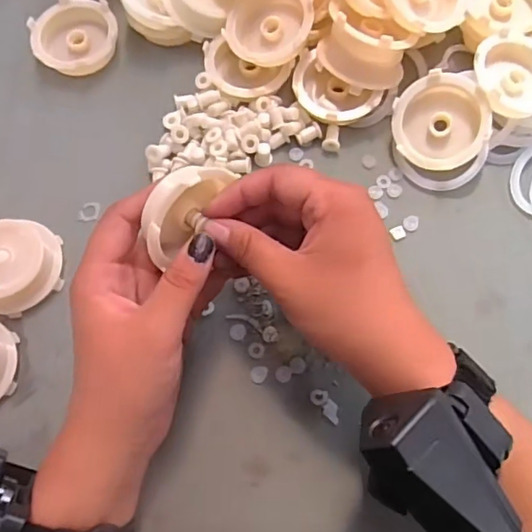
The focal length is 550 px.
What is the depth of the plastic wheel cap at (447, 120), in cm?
34.6
